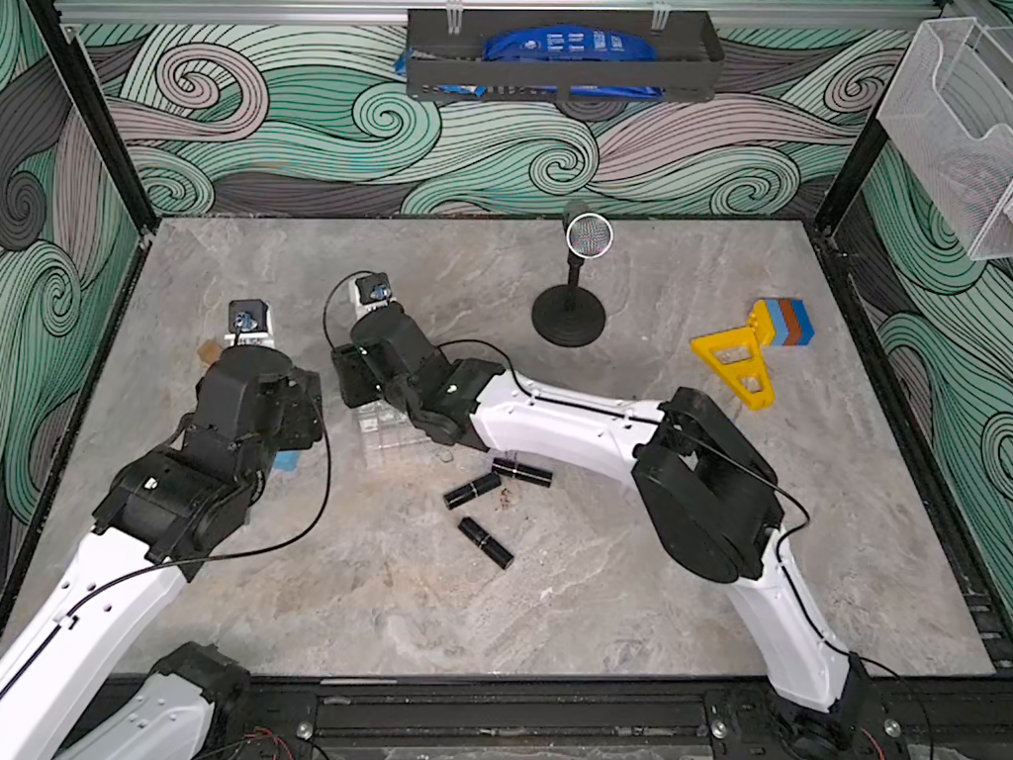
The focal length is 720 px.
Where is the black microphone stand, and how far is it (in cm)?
(569, 315), 109.2 cm
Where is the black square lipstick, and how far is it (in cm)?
(504, 558), 85.3 cm
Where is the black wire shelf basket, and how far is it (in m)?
(455, 55), 0.946 m
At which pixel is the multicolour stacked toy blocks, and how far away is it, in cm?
(790, 323), 106.1 cm
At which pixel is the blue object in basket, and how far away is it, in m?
(536, 45), 0.944 m
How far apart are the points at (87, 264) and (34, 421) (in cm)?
25.2
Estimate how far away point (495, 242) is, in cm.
120.8
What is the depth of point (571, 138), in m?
1.167
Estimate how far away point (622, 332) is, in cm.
109.2
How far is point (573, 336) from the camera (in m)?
1.079
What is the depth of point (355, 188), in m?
1.228
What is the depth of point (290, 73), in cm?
106.6
